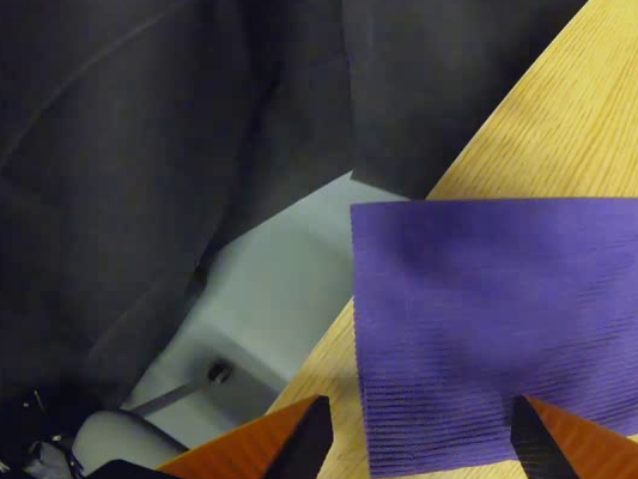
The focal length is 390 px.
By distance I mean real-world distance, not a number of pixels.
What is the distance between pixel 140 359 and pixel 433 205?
2.548ft

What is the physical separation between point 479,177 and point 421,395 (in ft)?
0.38

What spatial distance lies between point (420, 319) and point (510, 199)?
7.6 centimetres

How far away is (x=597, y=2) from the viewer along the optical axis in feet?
0.67

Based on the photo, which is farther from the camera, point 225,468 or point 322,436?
point 322,436

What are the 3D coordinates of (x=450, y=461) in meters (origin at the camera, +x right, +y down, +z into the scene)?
(0.047, 0.103, 0.125)

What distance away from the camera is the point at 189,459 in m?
0.09

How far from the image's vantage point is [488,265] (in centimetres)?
15.2

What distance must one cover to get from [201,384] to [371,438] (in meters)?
0.77

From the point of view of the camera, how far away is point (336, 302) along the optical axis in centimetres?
82.9

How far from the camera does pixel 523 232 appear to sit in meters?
0.15

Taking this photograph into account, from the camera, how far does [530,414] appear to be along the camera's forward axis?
110mm

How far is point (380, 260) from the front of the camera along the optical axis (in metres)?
0.16

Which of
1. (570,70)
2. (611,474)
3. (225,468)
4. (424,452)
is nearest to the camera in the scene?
(611,474)

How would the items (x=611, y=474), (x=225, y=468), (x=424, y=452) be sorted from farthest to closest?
1. (x=424, y=452)
2. (x=225, y=468)
3. (x=611, y=474)

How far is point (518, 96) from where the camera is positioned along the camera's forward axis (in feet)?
0.59

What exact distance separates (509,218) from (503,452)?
0.389 feet

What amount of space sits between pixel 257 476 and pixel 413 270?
0.11 m

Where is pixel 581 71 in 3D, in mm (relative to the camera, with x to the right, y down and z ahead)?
(157, -127, 179)

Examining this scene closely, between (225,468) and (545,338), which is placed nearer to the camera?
(225,468)

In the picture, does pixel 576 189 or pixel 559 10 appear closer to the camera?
pixel 576 189

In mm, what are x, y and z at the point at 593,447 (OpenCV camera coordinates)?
(76, 72, 75)

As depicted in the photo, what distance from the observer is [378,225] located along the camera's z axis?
0.17 m
